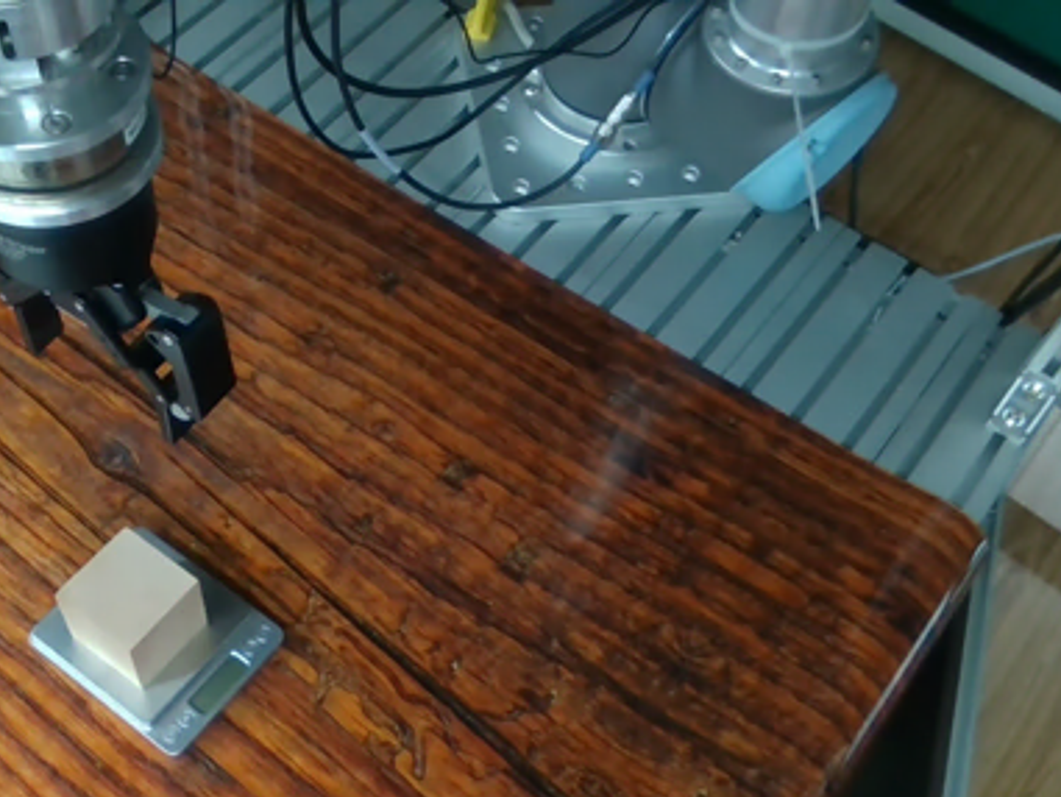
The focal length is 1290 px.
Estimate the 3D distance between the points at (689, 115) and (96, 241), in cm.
54.3
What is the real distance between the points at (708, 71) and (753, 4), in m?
0.069
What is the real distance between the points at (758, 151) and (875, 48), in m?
0.093
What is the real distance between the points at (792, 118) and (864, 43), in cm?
6.1
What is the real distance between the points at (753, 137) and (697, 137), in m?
0.049
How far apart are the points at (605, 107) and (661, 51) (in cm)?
8.4
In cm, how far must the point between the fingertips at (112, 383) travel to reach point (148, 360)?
7.5
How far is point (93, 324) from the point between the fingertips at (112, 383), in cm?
8.7
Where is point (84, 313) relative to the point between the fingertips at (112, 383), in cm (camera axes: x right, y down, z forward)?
0.4, -2.2, -8.9
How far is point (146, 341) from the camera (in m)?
0.579
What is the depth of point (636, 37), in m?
0.909
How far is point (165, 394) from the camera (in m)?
0.584
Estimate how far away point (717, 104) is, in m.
0.870
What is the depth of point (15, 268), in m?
0.525
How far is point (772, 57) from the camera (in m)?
0.816
